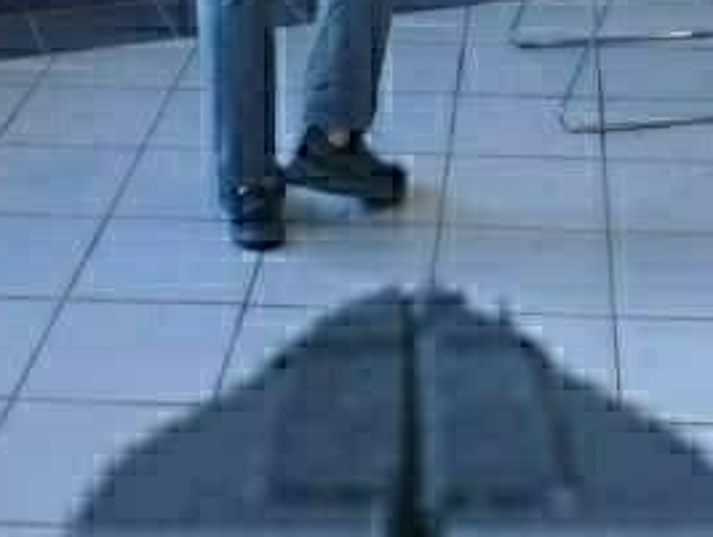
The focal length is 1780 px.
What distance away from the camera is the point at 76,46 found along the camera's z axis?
3.361 m

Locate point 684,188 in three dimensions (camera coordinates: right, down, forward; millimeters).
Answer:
(517, -127, 2779)

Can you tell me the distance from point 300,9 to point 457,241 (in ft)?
3.316

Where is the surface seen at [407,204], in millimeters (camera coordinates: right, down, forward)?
(78, -100, 2760)

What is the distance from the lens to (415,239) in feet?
8.737

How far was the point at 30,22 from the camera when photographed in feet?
11.381

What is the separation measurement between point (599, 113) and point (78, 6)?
1.110 m

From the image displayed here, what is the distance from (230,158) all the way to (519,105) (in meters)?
0.674

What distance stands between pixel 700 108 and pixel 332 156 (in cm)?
74.7

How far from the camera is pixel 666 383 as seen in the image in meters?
2.289

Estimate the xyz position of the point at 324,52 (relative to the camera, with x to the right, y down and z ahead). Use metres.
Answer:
(-0.048, -0.321, 2.629)

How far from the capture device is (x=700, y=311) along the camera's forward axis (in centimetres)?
244.9

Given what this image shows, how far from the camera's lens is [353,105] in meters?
2.638

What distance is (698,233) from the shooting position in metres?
2.645

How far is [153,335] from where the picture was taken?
244.3 cm

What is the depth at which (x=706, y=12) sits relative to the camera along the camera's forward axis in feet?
11.319
